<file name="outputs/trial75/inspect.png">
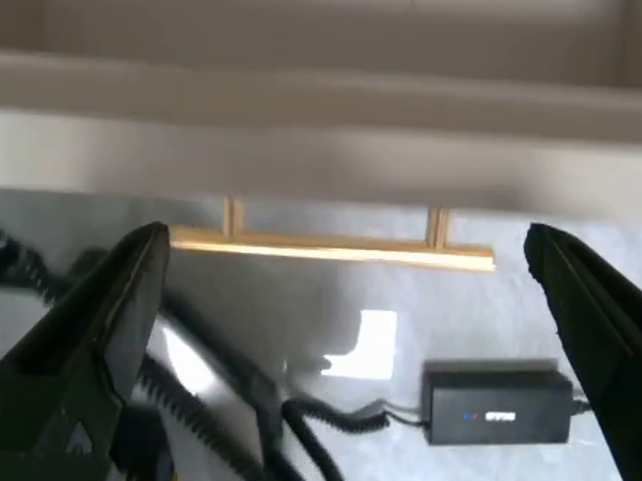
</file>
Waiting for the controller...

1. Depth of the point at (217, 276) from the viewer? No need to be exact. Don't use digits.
Sixty-nine centimetres.
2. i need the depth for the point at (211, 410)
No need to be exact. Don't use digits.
Forty-five centimetres.
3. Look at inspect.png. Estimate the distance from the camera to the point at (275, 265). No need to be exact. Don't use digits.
Sixty-nine centimetres.
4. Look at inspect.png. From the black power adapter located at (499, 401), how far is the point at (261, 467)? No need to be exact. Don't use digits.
Forty centimetres.
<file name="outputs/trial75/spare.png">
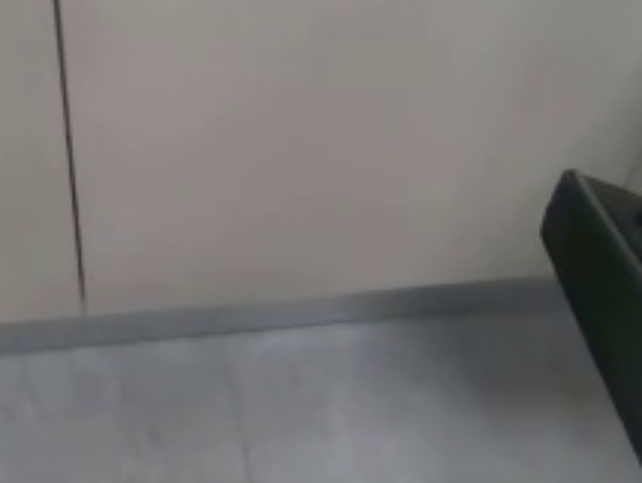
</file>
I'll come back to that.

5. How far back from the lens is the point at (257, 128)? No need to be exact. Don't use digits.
Sixty-six centimetres.
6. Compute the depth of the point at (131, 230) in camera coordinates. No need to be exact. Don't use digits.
Seventy-one centimetres.
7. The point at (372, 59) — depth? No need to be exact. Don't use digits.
Sixty-four centimetres.
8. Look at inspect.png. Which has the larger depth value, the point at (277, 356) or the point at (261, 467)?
The point at (277, 356).
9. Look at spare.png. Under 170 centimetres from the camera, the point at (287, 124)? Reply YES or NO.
YES.
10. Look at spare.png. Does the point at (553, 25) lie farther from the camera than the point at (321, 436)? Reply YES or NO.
NO.
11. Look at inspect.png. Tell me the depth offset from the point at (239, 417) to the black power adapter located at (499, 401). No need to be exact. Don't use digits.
Twenty-four centimetres.
